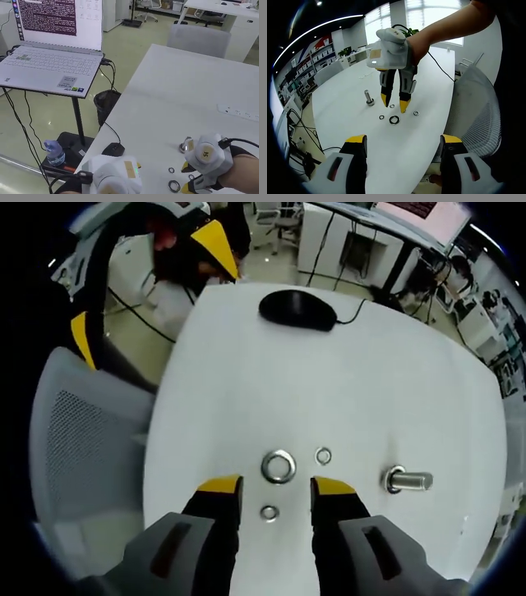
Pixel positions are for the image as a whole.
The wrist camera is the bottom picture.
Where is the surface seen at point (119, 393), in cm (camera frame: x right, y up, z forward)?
(-18.1, 1.1, 15.4)

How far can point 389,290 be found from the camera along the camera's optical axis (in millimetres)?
425

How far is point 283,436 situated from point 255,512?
8.5cm

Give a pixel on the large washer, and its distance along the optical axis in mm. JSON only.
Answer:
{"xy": [279, 466], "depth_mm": 166}

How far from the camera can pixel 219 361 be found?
0.204m

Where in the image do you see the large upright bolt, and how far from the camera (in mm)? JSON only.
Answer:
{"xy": [407, 482], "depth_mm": 116}

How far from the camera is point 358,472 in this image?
16.2 centimetres

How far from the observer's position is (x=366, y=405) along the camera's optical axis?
0.186 m

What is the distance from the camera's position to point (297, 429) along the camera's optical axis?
17.8cm

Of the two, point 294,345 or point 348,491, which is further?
point 294,345

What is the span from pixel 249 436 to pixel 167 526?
132 millimetres

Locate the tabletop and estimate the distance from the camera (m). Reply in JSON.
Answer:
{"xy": [346, 365], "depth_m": 0.202}

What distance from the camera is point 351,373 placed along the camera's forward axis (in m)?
0.199

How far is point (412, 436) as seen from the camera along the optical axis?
17.2 cm

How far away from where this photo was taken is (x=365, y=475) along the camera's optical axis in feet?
0.526

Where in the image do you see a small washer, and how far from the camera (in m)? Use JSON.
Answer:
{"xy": [270, 511], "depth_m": 0.151}

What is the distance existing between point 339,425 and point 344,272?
1941 mm

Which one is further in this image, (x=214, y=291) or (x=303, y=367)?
(x=214, y=291)

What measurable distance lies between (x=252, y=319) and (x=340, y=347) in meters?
0.126

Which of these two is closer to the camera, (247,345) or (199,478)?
(199,478)

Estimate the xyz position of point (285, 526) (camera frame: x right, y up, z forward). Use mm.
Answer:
(17, -126, 146)
